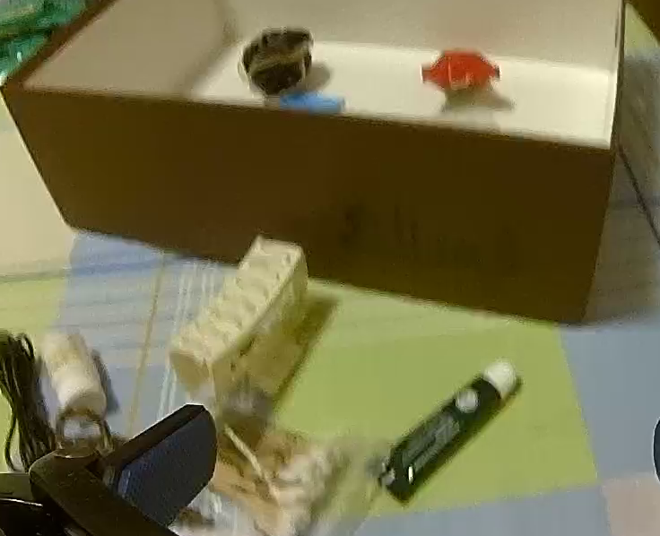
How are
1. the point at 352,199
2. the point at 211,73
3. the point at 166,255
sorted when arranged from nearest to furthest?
the point at 352,199 < the point at 166,255 < the point at 211,73

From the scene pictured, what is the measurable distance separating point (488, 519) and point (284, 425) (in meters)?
0.10

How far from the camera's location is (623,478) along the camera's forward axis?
262 millimetres

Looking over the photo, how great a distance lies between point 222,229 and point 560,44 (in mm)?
282

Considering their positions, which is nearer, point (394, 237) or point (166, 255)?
point (394, 237)

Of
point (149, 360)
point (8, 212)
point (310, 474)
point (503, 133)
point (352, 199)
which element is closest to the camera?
point (503, 133)

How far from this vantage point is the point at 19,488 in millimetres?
85

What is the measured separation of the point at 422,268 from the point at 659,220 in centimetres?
15.2

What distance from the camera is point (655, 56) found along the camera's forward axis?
47.1 centimetres

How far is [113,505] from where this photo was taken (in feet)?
0.26

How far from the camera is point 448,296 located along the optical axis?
0.34 metres

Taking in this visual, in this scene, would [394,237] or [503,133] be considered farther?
[394,237]

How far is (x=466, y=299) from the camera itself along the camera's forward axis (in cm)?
33.5

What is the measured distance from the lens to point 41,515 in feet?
0.27

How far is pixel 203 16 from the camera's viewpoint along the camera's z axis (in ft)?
1.73

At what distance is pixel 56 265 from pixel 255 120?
0.667 feet

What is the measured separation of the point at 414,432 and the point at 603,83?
1.009 ft

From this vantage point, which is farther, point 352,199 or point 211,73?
point 211,73

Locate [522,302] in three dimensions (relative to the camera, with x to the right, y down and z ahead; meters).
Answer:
(0.094, 0.017, 0.321)

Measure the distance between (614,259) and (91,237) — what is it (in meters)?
0.33

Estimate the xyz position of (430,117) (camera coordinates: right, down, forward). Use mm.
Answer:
(68, -103, 449)

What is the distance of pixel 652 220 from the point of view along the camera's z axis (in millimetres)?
360

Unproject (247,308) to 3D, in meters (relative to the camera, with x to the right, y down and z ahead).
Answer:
(-0.039, 0.019, 0.312)
